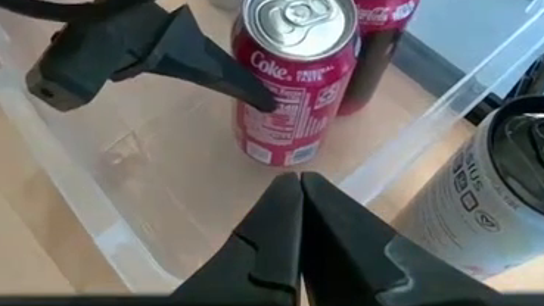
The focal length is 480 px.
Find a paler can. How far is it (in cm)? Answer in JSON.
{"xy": [529, 189], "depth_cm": 17.5}
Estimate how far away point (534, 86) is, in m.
0.357
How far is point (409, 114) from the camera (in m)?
0.374
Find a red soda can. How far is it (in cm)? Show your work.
Pixel: (294, 40)
Opposite edges: (246, 67), (354, 67)
Apparent size = 354 − 246 = 108 px
Actual size ≈ 5.4 cm
Distance from the camera = focal length × actual size / apparent size = 480 × 5.4 / 108 = 24.0 cm
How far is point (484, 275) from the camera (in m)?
0.238
